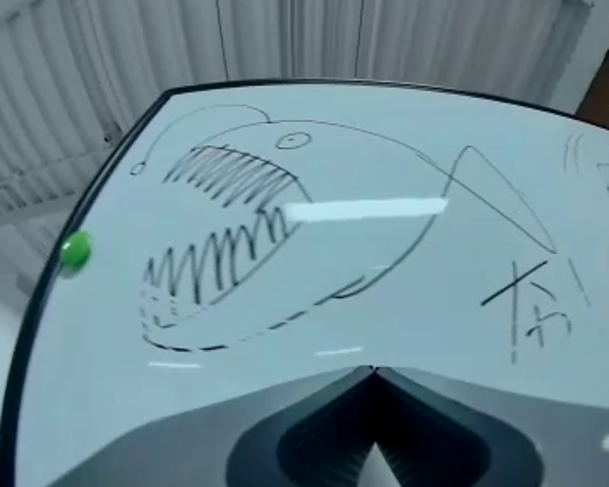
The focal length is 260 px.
**Question:** How far into the scene is point (597, 141), counting from the camera? [millimeters] Leave out the unit.
**Answer:** 285

**Question:** Is it the case that point (560, 124) is closer to the camera than point (189, 223)? Write 1 for yes and 0 for no.
**Answer:** 0

**Question:** Which one's further back, point (553, 67) or point (144, 225)?
**Answer:** point (553, 67)

